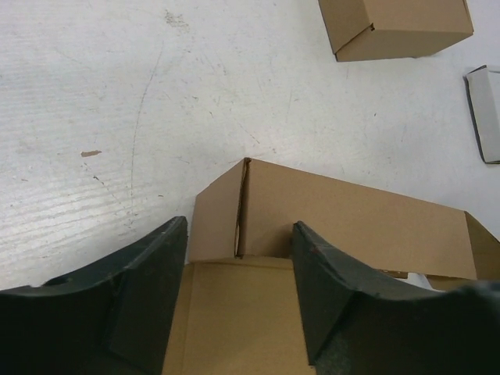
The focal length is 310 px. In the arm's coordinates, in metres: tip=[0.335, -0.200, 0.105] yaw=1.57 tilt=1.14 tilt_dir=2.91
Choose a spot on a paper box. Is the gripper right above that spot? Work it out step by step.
Paper box: at (367, 29)
Going straight down, the gripper lands at: (234, 227)
Offset right in the image ≈ 0.147 m
Offset up in the image ≈ 0.192 m
Image right, in the arm's axes = (cos(yaw), sin(yaw)) = (cos(1.57), sin(1.57)) = (0.001, 1.000)
Image up, in the arm's axes = (-sin(yaw), cos(yaw)) = (-1.000, 0.001)
Move = offset right × image right + offset up × image up = 0.147 × (0.001, 1.000) + 0.192 × (-1.000, 0.001) = (-0.192, 0.147) m
Target = tip + move = (0.335, -0.200) + (-0.192, 0.147) = (0.143, -0.053) m
Length of the move = √((-0.192)² + 0.147²) = 0.242 m
Lined up (within 0.02 m)? 0.242 ≥ 0.02, so no
